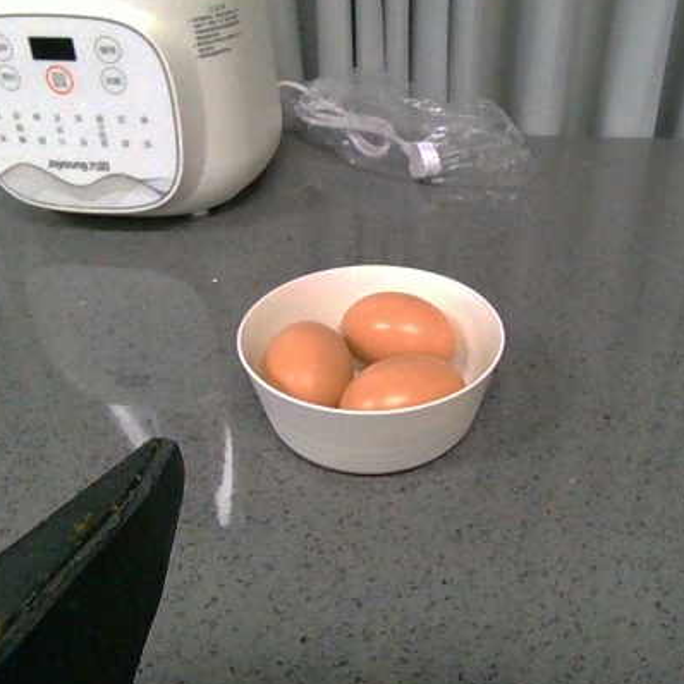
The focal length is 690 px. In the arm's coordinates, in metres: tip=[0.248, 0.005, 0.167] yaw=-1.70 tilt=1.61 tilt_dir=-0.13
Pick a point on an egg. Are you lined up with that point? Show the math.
Egg: at (408, 380)
Going straight down, the gripper lands: below the picture
Gap right in the picture ≈ -0.003 m
Gap up in the picture ≈ 0.157 m
Picture right, in the arm's axes = (cos(yaw), sin(yaw)) = (cos(-1.70), sin(-1.70)) = (-0.129, -0.992)
Picture up, in the arm's axes = (-sin(yaw), cos(yaw)) = (0.992, -0.129)
Move = gap right · picture right + gap up · picture up = -0.003 · (-0.129, -0.992) + 0.157 · (0.992, -0.129) = (0.156, -0.017) m
New position = tip + move = (0.248, 0.005) + (0.156, -0.017) = (0.404, -0.012) m
Distance to move = √(0.156² + (-0.017)²) = 0.157 m
Lined up (within 0.02 m)? 0.157 ≥ 0.02, so no
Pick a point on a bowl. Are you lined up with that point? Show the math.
Bowl: at (339, 440)
Going straight down, the gripper lands: below the picture
Gap right in the picture ≈ -0.031 m
Gap up in the picture ≈ 0.140 m
Picture right, in the arm's axes = (cos(yaw), sin(yaw)) = (cos(-1.70), sin(-1.70)) = (-0.129, -0.992)
Picture up, in the arm's axes = (-sin(yaw), cos(yaw)) = (0.992, -0.129)
Move = gap right · picture right + gap up · picture up = -0.031 · (-0.129, -0.992) + 0.140 · (0.992, -0.129) = (0.143, 0.013) m
New position = tip + move = (0.248, 0.005) + (0.143, 0.013) = (0.391, 0.018) m
Distance to move = √(0.143² + 0.013²) = 0.144 m
Lined up (within 0.02 m)? 0.144 ≥ 0.02, so no
